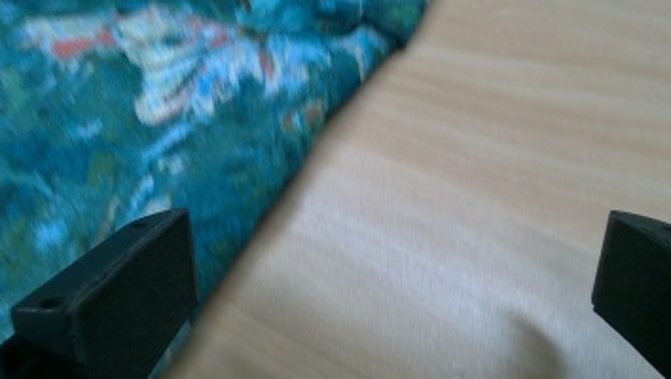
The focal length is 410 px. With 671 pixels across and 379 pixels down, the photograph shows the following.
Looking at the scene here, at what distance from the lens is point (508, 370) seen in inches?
3.92

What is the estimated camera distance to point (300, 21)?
17.6 cm

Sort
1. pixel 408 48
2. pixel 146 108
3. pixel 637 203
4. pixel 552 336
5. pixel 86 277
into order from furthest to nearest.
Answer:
pixel 408 48
pixel 146 108
pixel 637 203
pixel 552 336
pixel 86 277

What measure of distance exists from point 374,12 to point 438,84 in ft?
0.13

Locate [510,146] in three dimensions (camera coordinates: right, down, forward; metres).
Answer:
(0.061, -0.015, 0.140)

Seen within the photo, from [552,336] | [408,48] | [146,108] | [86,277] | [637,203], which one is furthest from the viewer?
[408,48]

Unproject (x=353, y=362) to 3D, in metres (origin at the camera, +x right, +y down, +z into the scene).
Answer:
(0.005, 0.043, 0.103)

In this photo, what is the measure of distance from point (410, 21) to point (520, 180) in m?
0.08

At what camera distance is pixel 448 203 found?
12.8cm

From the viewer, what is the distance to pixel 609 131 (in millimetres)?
141

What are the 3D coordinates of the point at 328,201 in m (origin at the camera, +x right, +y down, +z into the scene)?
(-0.002, 0.004, 0.130)

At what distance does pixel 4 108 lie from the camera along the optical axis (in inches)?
6.05

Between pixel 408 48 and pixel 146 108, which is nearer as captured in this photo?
pixel 146 108

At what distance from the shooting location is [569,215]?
0.12 meters

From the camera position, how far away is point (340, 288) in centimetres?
11.4

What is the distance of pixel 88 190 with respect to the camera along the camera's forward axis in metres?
0.13

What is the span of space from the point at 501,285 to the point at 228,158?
0.296 ft

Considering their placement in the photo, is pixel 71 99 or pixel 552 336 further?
pixel 71 99

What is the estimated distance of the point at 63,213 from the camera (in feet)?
0.42

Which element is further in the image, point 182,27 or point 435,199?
point 182,27

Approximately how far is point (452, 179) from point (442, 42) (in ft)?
0.24

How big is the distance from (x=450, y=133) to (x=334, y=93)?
0.141ft

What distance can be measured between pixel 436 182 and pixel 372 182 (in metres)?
0.02
